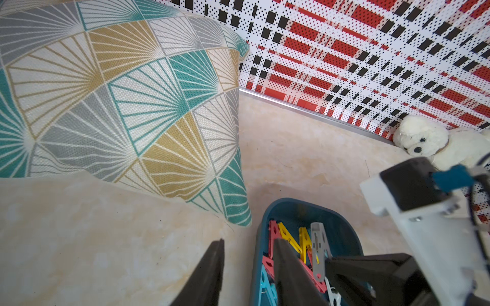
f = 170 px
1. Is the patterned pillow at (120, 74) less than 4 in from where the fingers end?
Nope.
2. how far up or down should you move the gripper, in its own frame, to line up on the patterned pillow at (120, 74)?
Up: 2.9 in.
